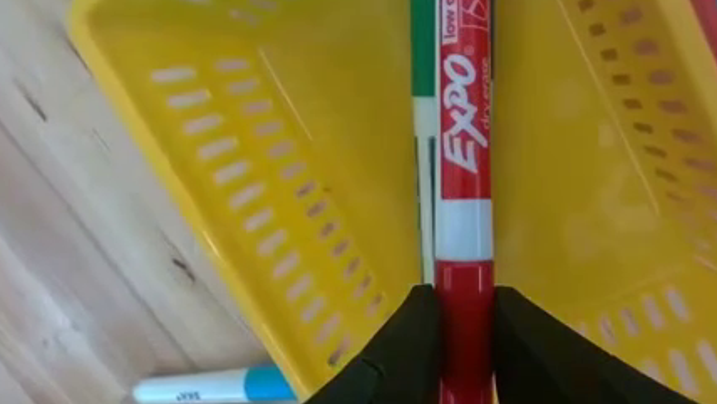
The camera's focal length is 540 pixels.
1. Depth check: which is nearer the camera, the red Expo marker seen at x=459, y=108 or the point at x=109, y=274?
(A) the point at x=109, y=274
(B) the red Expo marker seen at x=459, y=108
B
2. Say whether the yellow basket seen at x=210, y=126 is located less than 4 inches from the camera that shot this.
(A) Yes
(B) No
B
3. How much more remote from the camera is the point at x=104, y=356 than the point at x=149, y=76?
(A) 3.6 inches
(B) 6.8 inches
A
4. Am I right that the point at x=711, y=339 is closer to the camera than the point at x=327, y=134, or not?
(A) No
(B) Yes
B
